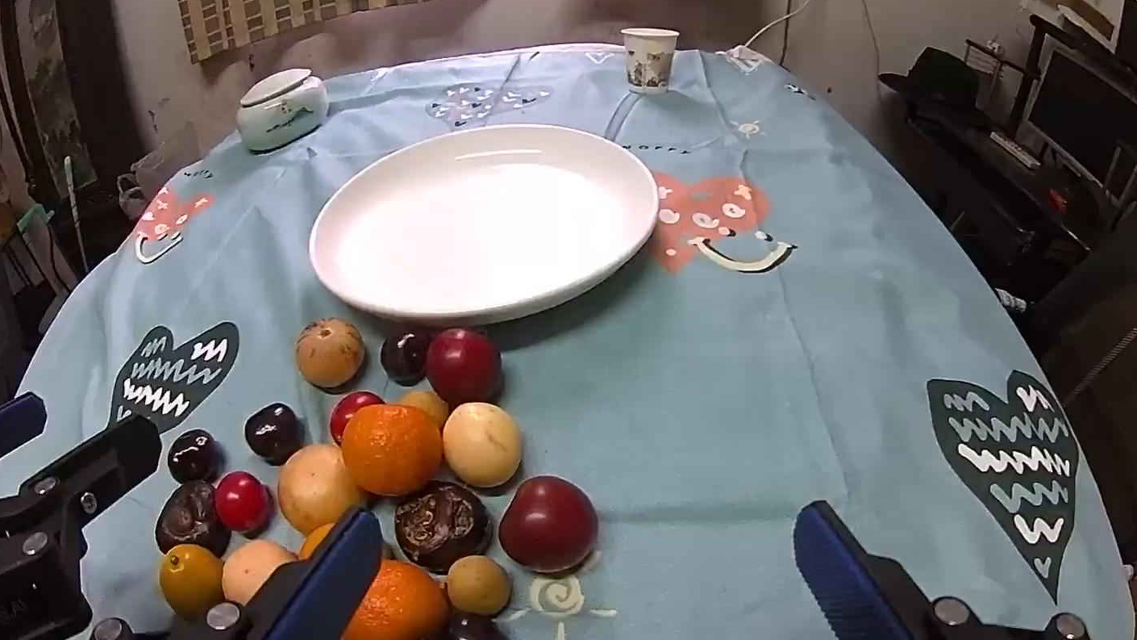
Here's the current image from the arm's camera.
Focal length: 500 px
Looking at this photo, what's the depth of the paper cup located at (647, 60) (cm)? 53.2 cm
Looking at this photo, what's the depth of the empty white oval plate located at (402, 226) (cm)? 36.4 cm
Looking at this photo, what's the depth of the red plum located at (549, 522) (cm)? 18.6 cm
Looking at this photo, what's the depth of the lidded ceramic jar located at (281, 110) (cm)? 48.9 cm
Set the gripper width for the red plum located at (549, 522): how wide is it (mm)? 38 mm
